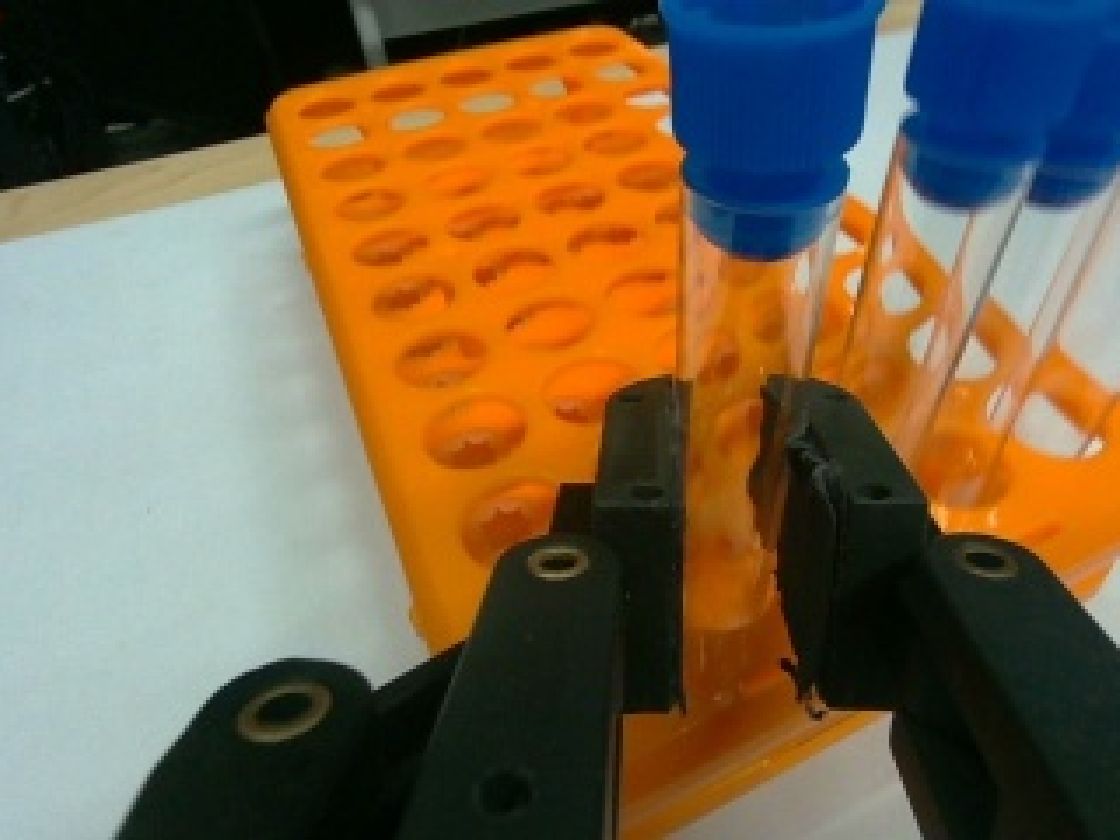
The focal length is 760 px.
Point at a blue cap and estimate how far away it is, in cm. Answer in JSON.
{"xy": [771, 57], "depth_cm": 5.2}
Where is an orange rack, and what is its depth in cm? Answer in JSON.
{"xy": [481, 162], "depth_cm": 20.6}
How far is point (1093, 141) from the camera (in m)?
0.08
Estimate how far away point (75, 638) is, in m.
0.16
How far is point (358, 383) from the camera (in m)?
0.15
